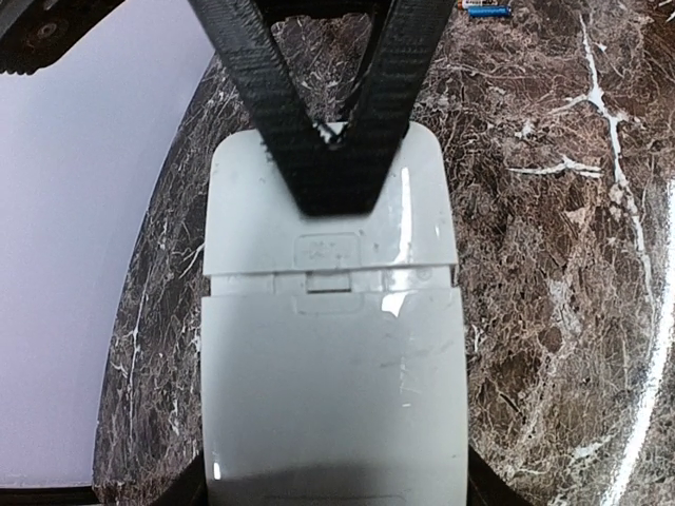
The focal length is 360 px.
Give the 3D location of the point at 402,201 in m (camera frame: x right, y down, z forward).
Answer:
(0.015, -0.011, 0.074)

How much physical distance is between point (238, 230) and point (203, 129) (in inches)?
19.53

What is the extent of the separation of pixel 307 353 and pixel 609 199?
0.238 m

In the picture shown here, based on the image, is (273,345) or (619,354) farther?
(619,354)

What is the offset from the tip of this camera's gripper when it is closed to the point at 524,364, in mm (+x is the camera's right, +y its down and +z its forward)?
(124, 17, 110)

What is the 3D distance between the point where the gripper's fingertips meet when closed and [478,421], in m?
0.161

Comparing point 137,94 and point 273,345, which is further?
point 137,94

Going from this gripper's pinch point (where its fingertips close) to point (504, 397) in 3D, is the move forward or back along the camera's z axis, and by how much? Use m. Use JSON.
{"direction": "forward", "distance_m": 0.112}

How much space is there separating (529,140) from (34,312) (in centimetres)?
67.5

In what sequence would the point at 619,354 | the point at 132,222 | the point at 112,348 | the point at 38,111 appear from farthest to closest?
1. the point at 132,222
2. the point at 112,348
3. the point at 38,111
4. the point at 619,354

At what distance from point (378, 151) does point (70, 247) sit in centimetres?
59.0

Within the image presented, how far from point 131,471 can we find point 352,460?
0.538m

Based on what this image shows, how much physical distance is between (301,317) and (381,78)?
0.159 ft

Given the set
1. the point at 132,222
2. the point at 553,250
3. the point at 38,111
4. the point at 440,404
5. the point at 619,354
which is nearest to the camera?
the point at 440,404

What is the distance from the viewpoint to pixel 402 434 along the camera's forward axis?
2.47 inches

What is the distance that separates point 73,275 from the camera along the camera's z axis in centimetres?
48.7

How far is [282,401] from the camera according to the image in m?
0.067

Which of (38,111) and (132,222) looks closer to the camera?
(38,111)

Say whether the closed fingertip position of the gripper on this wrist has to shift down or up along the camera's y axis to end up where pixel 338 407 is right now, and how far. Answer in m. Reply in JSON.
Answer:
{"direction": "up", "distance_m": 0.025}

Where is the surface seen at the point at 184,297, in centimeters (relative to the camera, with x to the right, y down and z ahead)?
(-17.7, 5.3, 41.7)

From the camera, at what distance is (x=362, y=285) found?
72 mm

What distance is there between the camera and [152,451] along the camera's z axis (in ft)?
1.281

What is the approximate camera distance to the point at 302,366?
6.8 cm

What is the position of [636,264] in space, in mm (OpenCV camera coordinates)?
(198, 6, 174)

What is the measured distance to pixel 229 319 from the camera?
72 mm

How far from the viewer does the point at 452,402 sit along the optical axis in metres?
0.064

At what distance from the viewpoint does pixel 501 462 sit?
2.66 inches
